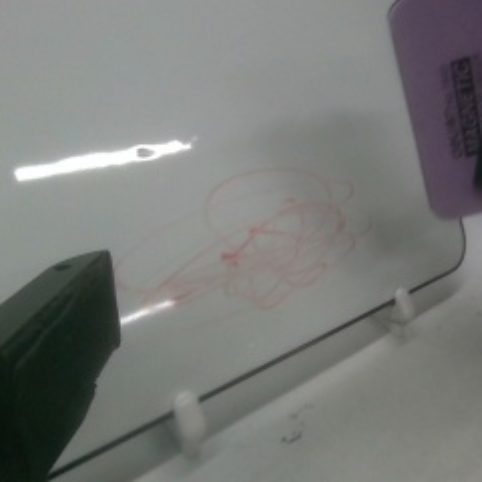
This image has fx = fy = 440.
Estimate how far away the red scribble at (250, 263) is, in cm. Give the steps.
True size ≈ 7.3 cm
Opposite edges: (209, 192), (274, 305)
Size in the image = √((274 − 209)² + (305 − 192)²) = 130 px
Distance from the camera = focal length × true size / size in the image = 440 × 7.3 / 130 = 24.7 cm
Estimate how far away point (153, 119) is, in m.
0.224
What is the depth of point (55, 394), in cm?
6.8
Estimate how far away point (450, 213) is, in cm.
22.2
